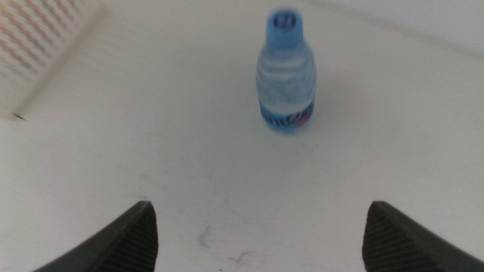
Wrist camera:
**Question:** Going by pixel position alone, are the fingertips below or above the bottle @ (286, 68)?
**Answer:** The fingertips appear below the bottle @ (286, 68) in the photo.

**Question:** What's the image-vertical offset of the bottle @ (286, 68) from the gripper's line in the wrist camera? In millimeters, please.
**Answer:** I'd say 20 millimeters up.

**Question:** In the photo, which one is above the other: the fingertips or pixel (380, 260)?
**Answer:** In the photo, the fingertips are above pixel (380, 260).

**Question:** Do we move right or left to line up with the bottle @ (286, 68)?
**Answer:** Hmm, right.

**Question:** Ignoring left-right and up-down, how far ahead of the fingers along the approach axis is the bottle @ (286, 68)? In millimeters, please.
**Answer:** The bottle @ (286, 68) is 235 millimeters ahead.

